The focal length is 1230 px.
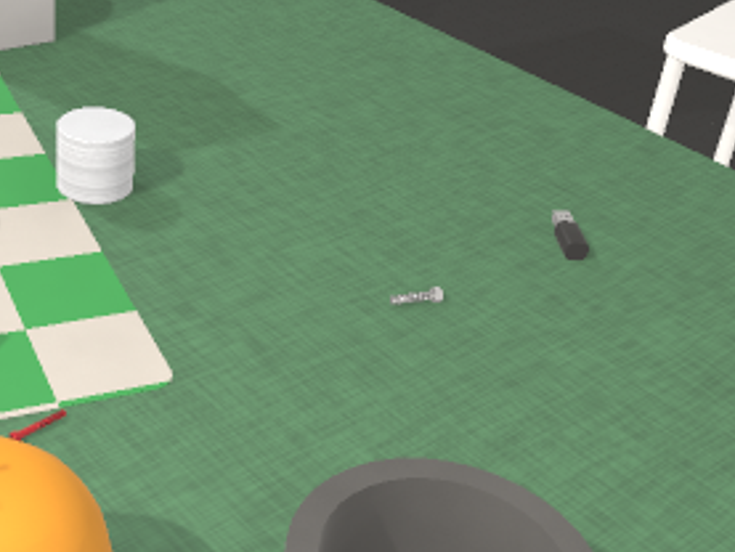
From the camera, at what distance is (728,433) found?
1.726 ft

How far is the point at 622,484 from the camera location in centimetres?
48.9

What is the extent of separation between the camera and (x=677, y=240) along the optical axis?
658 mm

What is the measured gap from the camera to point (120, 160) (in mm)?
603

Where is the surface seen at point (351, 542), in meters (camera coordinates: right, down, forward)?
(-0.006, 0.088, 0.406)

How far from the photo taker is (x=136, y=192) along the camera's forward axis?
62.5cm

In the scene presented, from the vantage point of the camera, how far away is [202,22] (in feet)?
2.718

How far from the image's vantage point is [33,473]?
0.342m

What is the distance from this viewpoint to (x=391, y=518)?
0.409 m
